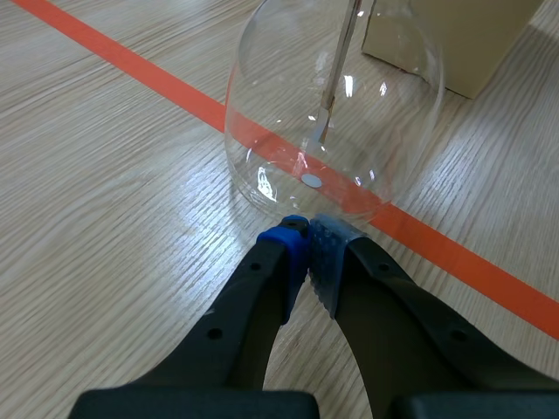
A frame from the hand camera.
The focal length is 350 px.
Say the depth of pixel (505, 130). 23.9 cm
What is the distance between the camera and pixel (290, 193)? 17.9 cm
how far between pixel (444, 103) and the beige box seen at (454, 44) 4.0 cm
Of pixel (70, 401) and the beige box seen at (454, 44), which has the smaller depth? Pixel (70, 401)
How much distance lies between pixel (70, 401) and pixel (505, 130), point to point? 29.1 cm
